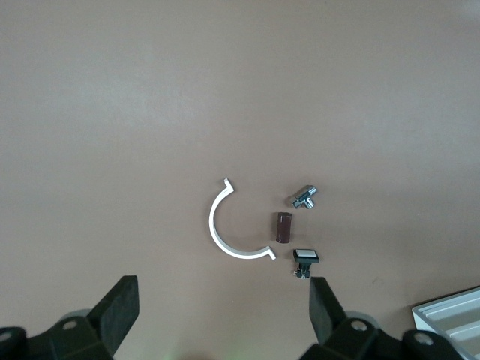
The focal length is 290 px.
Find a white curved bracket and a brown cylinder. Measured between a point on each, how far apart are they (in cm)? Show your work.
White curved bracket: pixel (267, 250), depth ≈ 62.2 cm
Brown cylinder: pixel (283, 221), depth ≈ 61.0 cm
Difference in the image plane ≈ 7.2 cm
Depth difference = 62.2 - 61.0 = 1.2 cm
Straight-line distance = sqrt(difference in the image plane^2 + depth difference^2) = sqrt(7.2^2 + 1.2^2) = 7.3 cm
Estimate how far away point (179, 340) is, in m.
0.670
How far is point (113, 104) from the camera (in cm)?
58.6
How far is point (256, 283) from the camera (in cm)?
65.4
